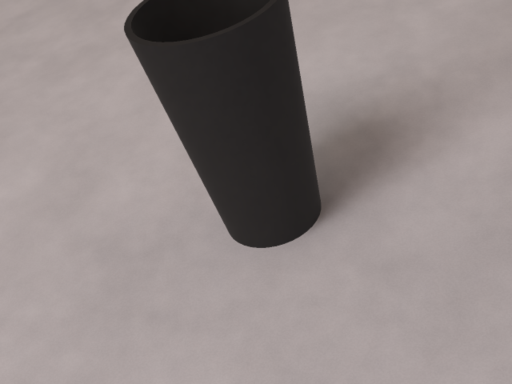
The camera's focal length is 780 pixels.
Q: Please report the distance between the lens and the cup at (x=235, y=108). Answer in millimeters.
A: I'd estimate 301 millimetres.
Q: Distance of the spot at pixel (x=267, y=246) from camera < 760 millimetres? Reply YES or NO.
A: YES.
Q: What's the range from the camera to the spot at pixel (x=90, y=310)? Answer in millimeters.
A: It's roughly 353 millimetres from the lens.
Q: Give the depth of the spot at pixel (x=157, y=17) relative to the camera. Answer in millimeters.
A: Its depth is about 328 millimetres.
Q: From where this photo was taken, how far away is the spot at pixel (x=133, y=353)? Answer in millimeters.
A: That's 325 millimetres.
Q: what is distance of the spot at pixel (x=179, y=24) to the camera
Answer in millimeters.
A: Looks like 337 millimetres.
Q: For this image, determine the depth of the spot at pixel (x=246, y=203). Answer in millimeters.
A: 336 millimetres or so.
